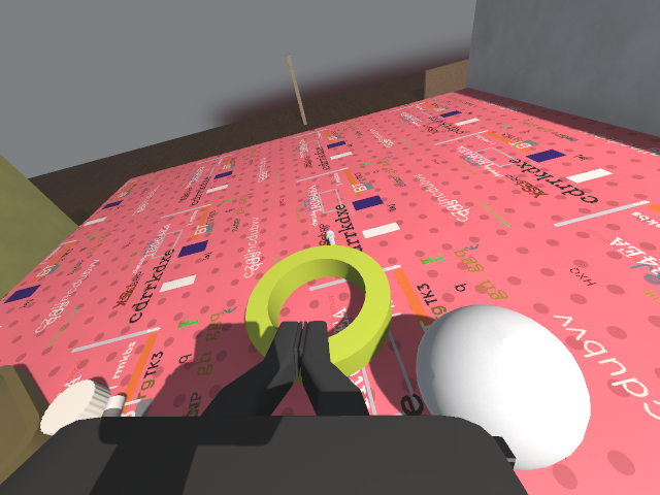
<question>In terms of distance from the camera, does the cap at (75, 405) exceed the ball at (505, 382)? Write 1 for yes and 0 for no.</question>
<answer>1</answer>
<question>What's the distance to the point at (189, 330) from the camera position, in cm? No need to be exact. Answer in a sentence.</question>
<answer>The distance from the camera to the point at (189, 330) is 22 centimetres.</answer>
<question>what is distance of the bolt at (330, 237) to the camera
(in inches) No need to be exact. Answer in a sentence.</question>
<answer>The bolt at (330, 237) is at a depth of 10 inches.</answer>
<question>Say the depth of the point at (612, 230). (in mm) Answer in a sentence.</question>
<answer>The range from the camera to the point at (612, 230) is 208 millimetres.</answer>
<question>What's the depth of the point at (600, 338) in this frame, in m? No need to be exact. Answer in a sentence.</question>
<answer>The camera sees the point at (600, 338) at a depth of 0.15 metres.</answer>
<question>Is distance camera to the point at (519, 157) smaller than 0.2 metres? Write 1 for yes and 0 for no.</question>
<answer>0</answer>
